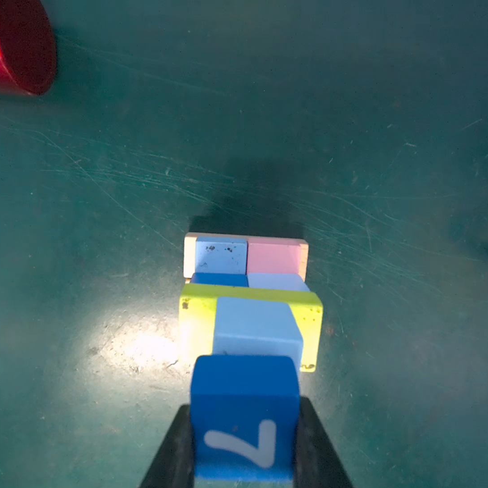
From the camera's view, to catch the pink block at <275, 255> before it topples sideways into the yellow-green block at <198, 300>, put the support on its right or left side? Format: JSON
Answer: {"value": "left"}
Facing the camera, which way do I nudge the pink block at <275, 255> so it gets nearer the yellow-green block at <198, 300>, my left or right? Format: JSON
Answer: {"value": "right"}
